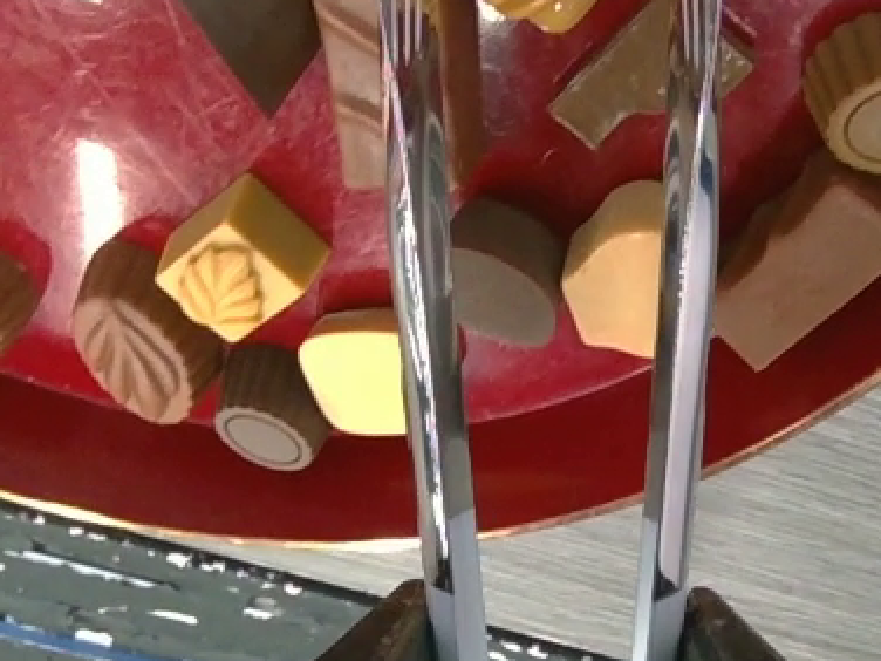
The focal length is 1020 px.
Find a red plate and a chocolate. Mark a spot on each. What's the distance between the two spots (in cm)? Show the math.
Red plate: at (120, 125), depth ≈ 17.2 cm
Chocolate: at (148, 350), depth ≈ 19.0 cm
Difference in the image plane ≈ 3.6 cm
Depth difference = 19.0 - 17.2 = 1.8 cm
Straight-line distance = √(difference in the image plane² + depth difference²) = √(3.6² + 1.8²) = 4.0 cm
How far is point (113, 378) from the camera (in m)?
0.196
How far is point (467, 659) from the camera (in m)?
0.128
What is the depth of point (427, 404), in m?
0.117
